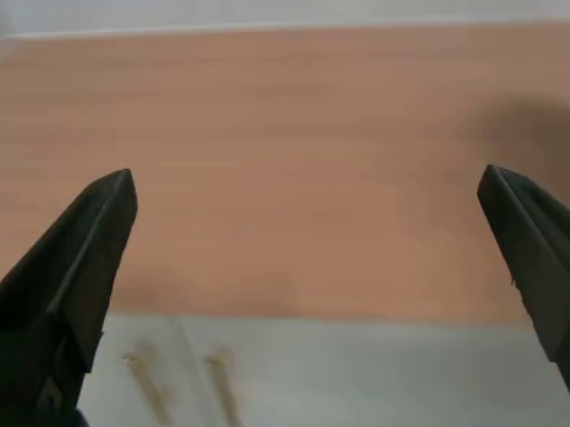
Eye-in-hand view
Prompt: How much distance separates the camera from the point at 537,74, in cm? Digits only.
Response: 65.5

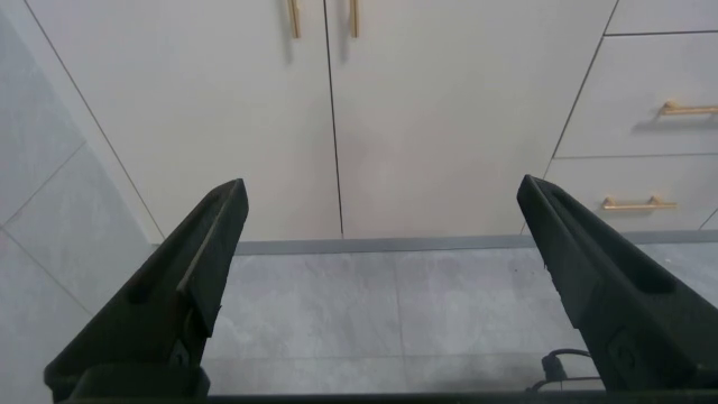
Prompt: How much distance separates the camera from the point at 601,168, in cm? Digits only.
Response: 74.3

